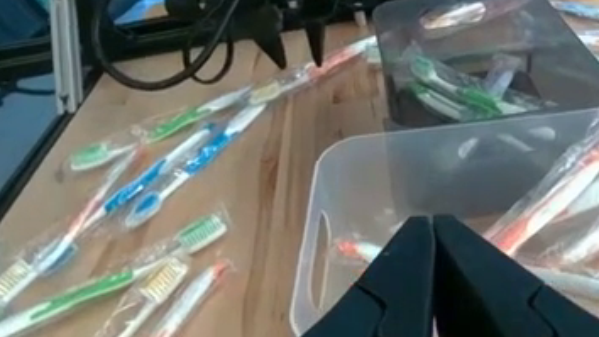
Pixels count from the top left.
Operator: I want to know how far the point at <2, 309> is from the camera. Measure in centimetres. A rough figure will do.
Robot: 37 centimetres
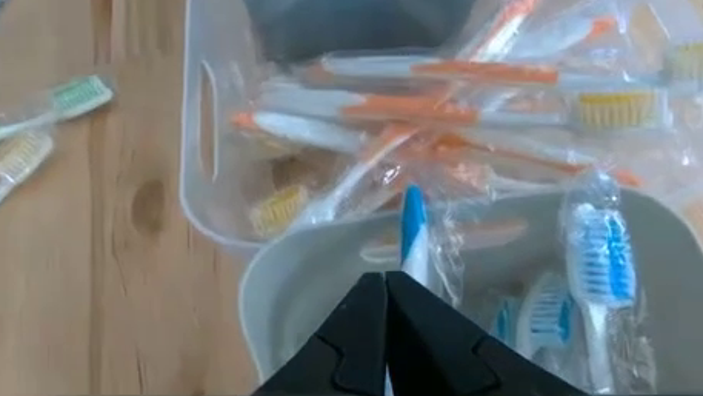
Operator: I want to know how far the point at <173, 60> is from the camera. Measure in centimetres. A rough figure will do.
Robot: 30 centimetres
